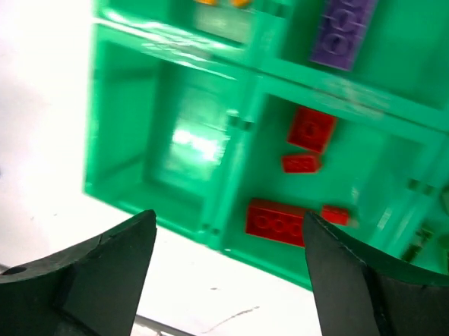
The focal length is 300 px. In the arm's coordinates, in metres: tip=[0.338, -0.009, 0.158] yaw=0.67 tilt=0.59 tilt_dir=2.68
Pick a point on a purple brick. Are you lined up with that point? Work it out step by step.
Purple brick: pixel (344, 22)
Spot straight below the gripper: (276, 150)
Offset right in the picture: about 0.049 m
Offset up in the picture: about 0.103 m
Picture right, in the arm's axes = (cos(yaw), sin(yaw)) = (cos(0.67), sin(0.67)) = (0.784, 0.621)
Picture up, in the arm's axes = (-sin(yaw), cos(yaw)) = (-0.621, 0.784)
Move = offset right * picture right + offset up * picture up = 0.049 * (0.784, 0.621) + 0.103 * (-0.621, 0.784) = (-0.026, 0.111) m
Goal = tip + move = (0.338, -0.009) + (-0.026, 0.111) = (0.312, 0.102) m
Length of the move = sqrt((-0.026)^2 + 0.111^2) = 0.114 m
Lined up (within 0.02 m)? 0.114 >= 0.02, so no
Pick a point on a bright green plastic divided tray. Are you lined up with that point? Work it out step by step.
Bright green plastic divided tray: pixel (194, 105)
Spot straight below the gripper: (276, 150)
Offset right in the picture: about -0.081 m
Offset up in the picture: about 0.038 m
Picture right, in the arm's axes = (cos(yaw), sin(yaw)) = (cos(0.67), sin(0.67)) = (0.784, 0.621)
Picture up, in the arm's axes = (-sin(yaw), cos(yaw)) = (-0.621, 0.784)
Move = offset right * picture right + offset up * picture up = -0.081 * (0.784, 0.621) + 0.038 * (-0.621, 0.784) = (-0.087, -0.021) m
Goal = tip + move = (0.338, -0.009) + (-0.087, -0.021) = (0.251, -0.030) m
Length of the move = sqrt((-0.087)^2 + (-0.021)^2) = 0.089 m
Lined up (within 0.02 m)? 0.089 >= 0.02, so no
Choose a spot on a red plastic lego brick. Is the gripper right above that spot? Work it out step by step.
Red plastic lego brick: pixel (312, 128)
Spot straight below the gripper: (276, 150)
Offset right in the picture: about 0.032 m
Offset up in the picture: about 0.024 m
Picture right, in the arm's axes = (cos(yaw), sin(yaw)) = (cos(0.67), sin(0.67)) = (0.784, 0.621)
Picture up, in the arm's axes = (-sin(yaw), cos(yaw)) = (-0.621, 0.784)
Move = offset right * picture right + offset up * picture up = 0.032 * (0.784, 0.621) + 0.024 * (-0.621, 0.784) = (0.010, 0.039) m
Goal = tip + move = (0.338, -0.009) + (0.010, 0.039) = (0.348, 0.030) m
Length of the move = sqrt(0.010^2 + 0.039^2) = 0.040 m
Lined up (within 0.02 m)? 0.040 >= 0.02, so no
